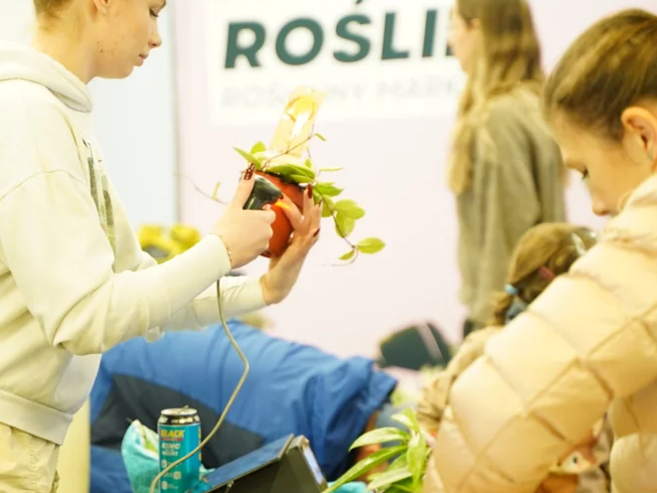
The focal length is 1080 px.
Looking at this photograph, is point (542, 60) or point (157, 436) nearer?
point (157, 436)

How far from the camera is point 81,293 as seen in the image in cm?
142

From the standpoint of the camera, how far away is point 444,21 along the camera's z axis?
13.9ft

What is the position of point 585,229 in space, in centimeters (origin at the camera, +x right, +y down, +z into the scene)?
(87, -6, 369)

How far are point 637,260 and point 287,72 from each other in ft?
10.9

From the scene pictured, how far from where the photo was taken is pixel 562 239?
3144mm

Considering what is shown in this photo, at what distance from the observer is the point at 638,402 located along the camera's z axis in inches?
46.8

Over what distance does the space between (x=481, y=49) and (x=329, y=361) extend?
1311 mm

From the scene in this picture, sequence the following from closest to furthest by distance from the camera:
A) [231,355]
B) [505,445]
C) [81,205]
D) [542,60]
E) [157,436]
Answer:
[505,445], [81,205], [157,436], [231,355], [542,60]

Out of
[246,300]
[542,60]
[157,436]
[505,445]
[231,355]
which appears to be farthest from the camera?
[542,60]

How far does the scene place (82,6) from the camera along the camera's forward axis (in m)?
1.64

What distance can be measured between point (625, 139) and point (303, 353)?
84.6 inches

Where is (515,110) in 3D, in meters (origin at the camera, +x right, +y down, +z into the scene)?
(0.63, -0.46, 3.65)

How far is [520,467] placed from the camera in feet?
3.50

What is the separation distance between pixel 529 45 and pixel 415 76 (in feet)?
1.93

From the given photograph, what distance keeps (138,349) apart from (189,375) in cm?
20

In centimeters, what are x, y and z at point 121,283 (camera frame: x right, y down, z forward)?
(-29, 5, 149)

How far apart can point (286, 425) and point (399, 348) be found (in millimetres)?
1241

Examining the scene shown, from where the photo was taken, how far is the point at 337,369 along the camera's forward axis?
3179 millimetres

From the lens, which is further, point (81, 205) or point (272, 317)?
point (272, 317)

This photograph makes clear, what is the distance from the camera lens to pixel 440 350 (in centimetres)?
423

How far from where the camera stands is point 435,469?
3.70ft
